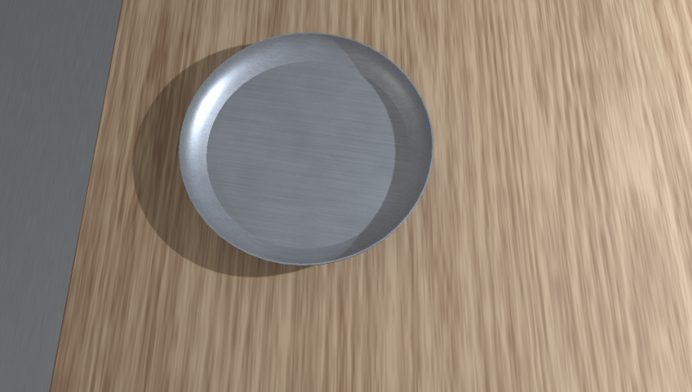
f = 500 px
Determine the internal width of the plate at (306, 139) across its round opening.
~0.165 m
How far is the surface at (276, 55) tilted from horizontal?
~38°
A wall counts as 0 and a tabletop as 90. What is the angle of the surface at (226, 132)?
~90°
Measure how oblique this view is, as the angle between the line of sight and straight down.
~19°
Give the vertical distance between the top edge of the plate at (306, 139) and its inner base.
~0.015 m
